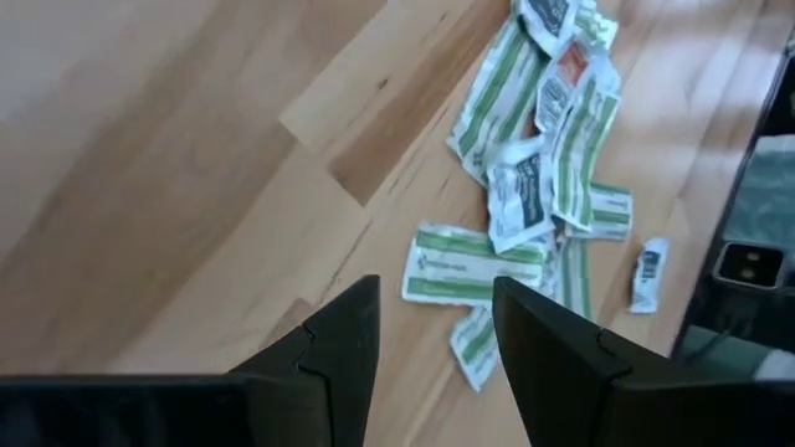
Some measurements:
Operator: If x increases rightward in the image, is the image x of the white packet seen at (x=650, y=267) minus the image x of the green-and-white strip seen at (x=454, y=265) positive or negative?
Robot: positive
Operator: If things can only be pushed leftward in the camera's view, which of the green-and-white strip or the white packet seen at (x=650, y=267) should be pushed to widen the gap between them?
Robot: the green-and-white strip
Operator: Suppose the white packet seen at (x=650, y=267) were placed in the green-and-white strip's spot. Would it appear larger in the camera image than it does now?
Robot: yes
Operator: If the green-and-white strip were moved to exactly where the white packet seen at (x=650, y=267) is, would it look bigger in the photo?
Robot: no
